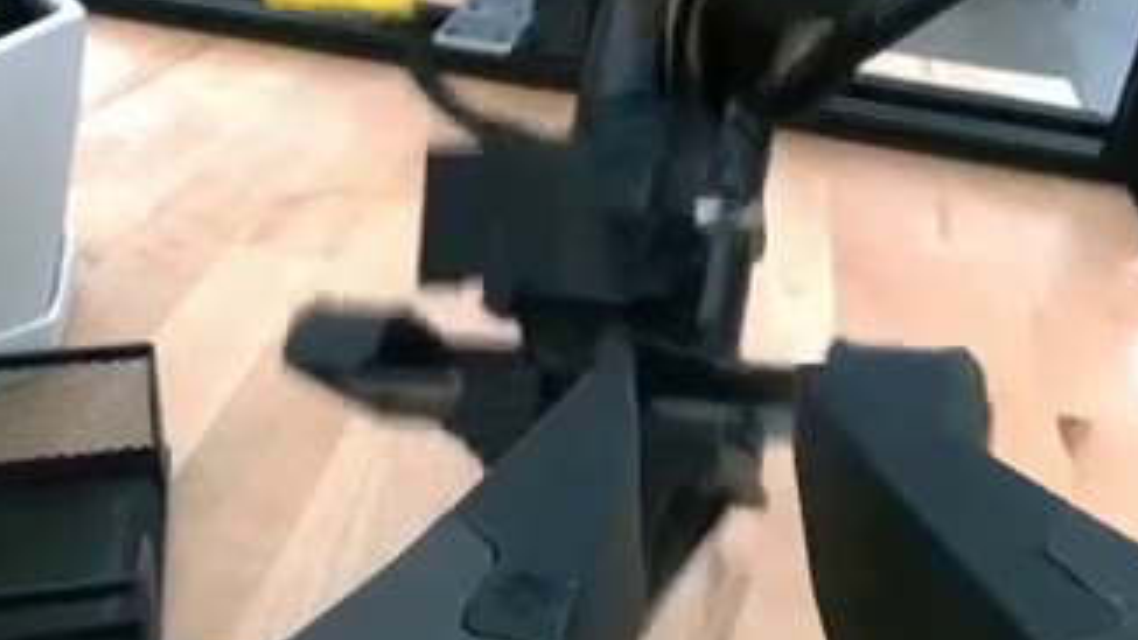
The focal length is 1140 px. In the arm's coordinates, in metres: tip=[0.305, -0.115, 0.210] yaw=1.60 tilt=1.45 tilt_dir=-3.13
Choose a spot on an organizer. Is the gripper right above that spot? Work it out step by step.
Organizer: pixel (8, 438)
Where the gripper would land: below the image
Offset right in the image ~ -0.177 m
Offset up in the image ~ 0.202 m
Image right, in the arm's axes = (cos(yaw), sin(yaw)) = (cos(1.60), sin(1.60)) = (-0.029, 1.000)
Image up, in the arm's axes = (-sin(yaw), cos(yaw)) = (-1.000, -0.029)
Move = offset right * image right + offset up * image up = -0.177 * (-0.029, 1.000) + 0.202 * (-1.000, -0.029) = (-0.197, -0.183) m
Target = tip + move = (0.305, -0.115) + (-0.197, -0.183) = (0.108, -0.298) m
Distance to move = sqrt((-0.197)**2 + (-0.183)**2) = 0.269 m
Lined up (within 0.02 m)? 0.269 >= 0.02, so no
